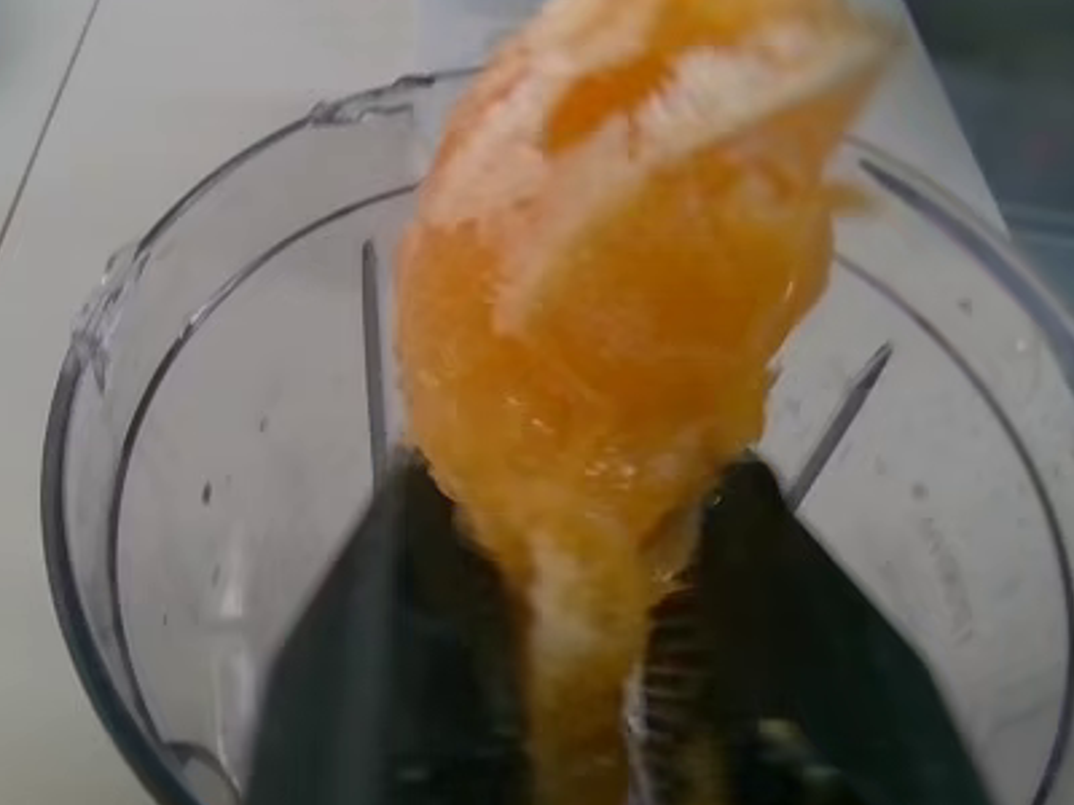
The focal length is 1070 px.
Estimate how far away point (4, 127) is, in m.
0.40
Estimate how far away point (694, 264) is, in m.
0.06
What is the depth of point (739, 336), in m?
0.06
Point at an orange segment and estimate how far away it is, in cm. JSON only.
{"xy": [613, 258], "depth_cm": 6.1}
